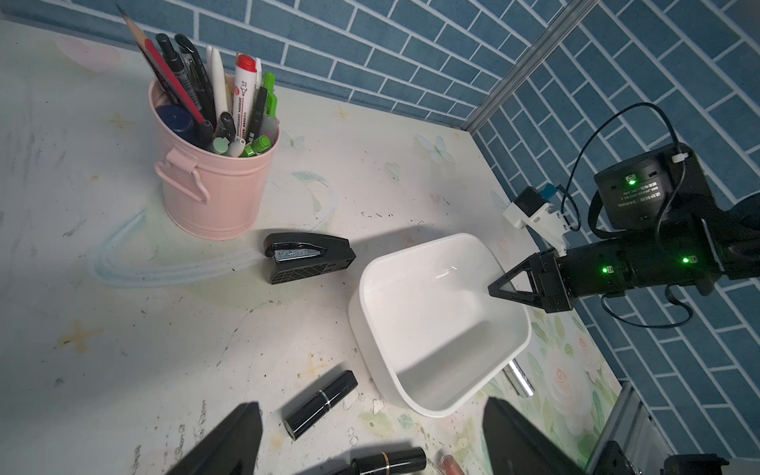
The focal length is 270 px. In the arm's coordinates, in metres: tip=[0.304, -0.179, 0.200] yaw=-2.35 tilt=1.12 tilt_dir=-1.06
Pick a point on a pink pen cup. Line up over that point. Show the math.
Pink pen cup: pixel (212, 185)
Going straight down, the gripper lands at: (261, 426)
Gap right in the picture ≈ -0.089 m
Gap up in the picture ≈ 0.155 m
Picture right, in the arm's axes = (cos(yaw), sin(yaw)) = (cos(-2.35), sin(-2.35)) = (-0.703, -0.711)
Picture up, in the arm's axes = (-sin(yaw), cos(yaw)) = (0.711, -0.703)
Move = gap right * picture right + gap up * picture up = -0.089 * (-0.703, -0.711) + 0.155 * (0.711, -0.703) = (0.173, -0.046) m
Goal = tip + move = (0.304, -0.179) + (0.173, -0.046) = (0.477, -0.225) m
Distance to move = sqrt(0.173^2 + (-0.046)^2) = 0.179 m
Lined up before the move (within 0.02 m)? 0.179 >= 0.02, so no
